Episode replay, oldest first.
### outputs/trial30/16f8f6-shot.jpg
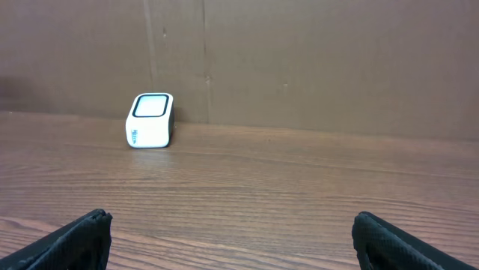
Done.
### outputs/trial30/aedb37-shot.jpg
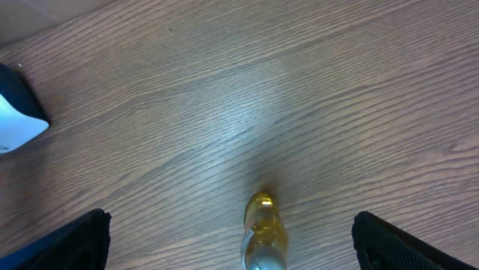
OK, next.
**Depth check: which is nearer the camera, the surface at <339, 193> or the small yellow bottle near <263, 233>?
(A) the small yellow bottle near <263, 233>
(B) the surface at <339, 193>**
A

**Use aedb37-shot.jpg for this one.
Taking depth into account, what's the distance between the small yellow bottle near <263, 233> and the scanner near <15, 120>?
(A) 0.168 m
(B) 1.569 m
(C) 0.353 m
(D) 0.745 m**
C

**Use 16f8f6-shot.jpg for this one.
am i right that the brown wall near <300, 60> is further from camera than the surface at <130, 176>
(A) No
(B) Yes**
B

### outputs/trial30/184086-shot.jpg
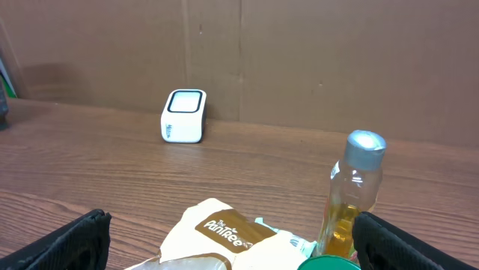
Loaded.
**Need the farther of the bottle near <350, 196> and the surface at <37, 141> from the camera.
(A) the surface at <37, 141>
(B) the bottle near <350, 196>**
A

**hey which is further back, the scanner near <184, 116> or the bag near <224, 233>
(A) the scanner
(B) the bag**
A

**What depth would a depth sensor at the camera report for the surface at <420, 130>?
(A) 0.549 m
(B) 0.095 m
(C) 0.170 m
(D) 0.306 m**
A

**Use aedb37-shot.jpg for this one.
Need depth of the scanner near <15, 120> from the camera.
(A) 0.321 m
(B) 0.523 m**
A

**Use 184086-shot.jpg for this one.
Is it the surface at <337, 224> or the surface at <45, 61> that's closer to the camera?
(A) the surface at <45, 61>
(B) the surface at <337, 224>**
B

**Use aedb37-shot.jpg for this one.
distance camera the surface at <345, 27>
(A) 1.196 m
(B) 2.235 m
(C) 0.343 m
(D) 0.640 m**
C

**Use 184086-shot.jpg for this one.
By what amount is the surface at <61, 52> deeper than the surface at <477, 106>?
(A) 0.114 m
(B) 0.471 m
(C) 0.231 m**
C

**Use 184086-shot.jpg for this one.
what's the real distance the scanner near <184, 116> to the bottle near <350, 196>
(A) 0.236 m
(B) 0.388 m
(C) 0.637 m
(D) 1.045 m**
B

